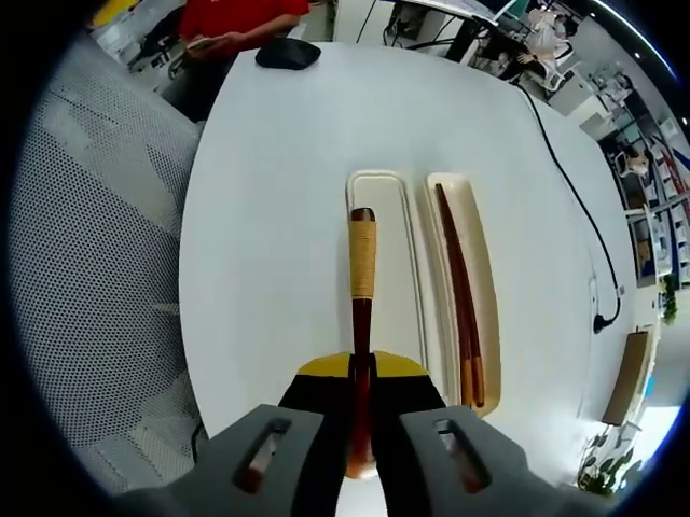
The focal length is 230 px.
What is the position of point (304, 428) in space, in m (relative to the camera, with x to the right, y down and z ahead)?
(-0.015, 0.052, 0.051)

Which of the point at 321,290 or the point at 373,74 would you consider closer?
the point at 321,290

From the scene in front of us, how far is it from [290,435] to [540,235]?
330mm

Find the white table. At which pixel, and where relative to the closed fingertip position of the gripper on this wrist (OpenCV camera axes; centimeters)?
[270,194], offset (-8.8, -10.8, 6.4)

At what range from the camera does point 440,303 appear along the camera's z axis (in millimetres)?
187

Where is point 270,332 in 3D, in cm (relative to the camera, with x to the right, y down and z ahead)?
(-6.9, 6.4, 16.7)

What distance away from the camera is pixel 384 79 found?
25.0 centimetres

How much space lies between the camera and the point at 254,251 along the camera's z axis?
179 millimetres

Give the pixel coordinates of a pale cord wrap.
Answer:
(362, 267)

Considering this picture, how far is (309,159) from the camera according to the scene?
0.670ft

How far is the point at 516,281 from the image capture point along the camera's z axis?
0.208m

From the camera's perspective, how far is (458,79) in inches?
11.09

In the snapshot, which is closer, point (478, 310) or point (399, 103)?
point (478, 310)

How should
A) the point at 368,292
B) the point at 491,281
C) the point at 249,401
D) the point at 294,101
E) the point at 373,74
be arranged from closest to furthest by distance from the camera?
1. the point at 368,292
2. the point at 249,401
3. the point at 491,281
4. the point at 294,101
5. the point at 373,74

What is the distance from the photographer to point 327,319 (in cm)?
17.5

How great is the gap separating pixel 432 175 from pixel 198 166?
0.239 m

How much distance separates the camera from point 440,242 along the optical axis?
18.5 cm

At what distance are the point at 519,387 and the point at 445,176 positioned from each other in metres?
0.257

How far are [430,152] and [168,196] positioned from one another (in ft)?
0.939
